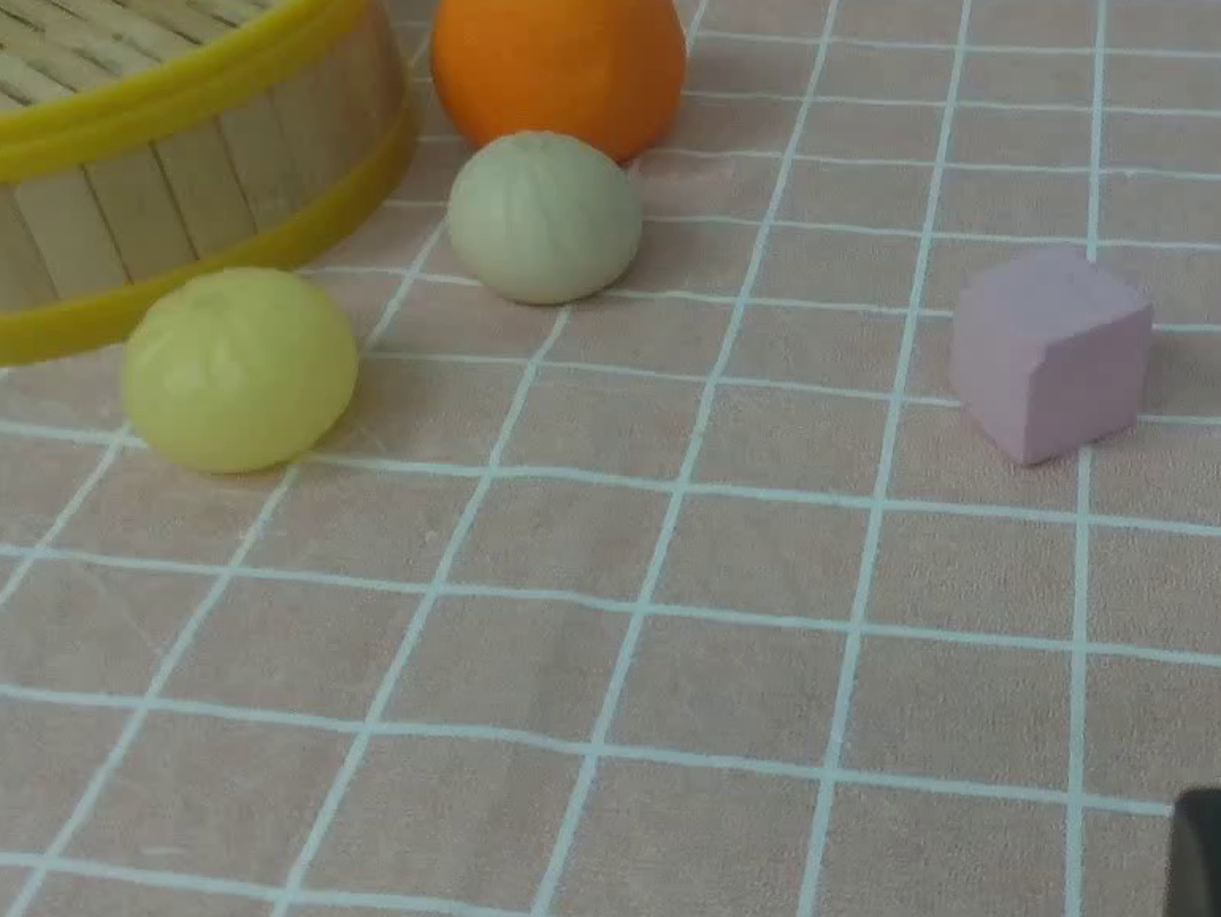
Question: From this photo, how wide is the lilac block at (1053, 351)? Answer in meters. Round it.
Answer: Close to 0.05 meters.

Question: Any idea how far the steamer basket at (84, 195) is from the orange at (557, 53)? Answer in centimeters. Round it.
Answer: roughly 13 centimeters

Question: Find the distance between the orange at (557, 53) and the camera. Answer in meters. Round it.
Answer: It's 0.42 meters away.

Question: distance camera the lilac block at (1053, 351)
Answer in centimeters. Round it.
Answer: The depth is 33 centimeters.

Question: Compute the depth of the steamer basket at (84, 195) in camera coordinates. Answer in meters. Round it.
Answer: Looks like 0.37 meters.

